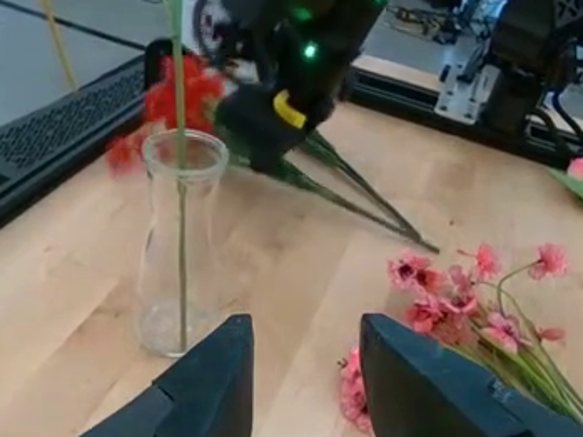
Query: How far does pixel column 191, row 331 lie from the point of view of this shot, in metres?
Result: 0.361 metres.
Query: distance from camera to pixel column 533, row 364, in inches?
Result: 15.7 inches.
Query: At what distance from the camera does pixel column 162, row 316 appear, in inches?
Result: 13.5 inches.
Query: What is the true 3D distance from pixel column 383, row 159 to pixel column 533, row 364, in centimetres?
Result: 29.2 centimetres.
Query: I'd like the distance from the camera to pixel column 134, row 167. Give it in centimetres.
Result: 51.7 centimetres.
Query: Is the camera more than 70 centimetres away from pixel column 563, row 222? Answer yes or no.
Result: No.
